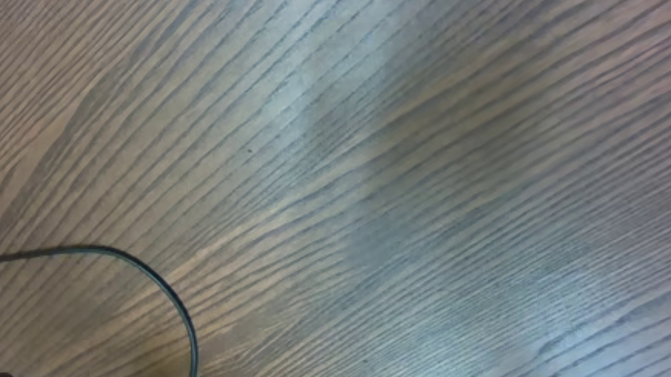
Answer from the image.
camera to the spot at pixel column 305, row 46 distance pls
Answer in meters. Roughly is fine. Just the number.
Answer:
0.28
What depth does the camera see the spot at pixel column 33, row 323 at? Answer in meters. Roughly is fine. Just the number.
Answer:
0.34
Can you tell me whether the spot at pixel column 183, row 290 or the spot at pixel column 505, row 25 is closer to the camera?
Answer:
spot at pixel column 505, row 25
